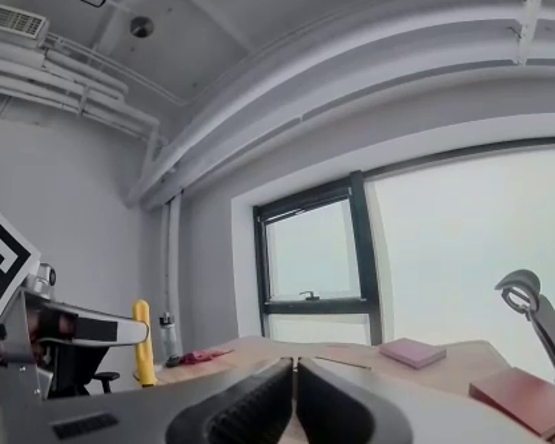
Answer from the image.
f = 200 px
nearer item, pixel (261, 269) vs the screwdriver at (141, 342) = screwdriver at (141, 342)
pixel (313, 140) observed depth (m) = 1.3
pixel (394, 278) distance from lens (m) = 1.1
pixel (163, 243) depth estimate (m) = 1.8
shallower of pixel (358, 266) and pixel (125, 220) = pixel (358, 266)
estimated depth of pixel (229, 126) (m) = 1.2
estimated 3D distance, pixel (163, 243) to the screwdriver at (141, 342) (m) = 1.9
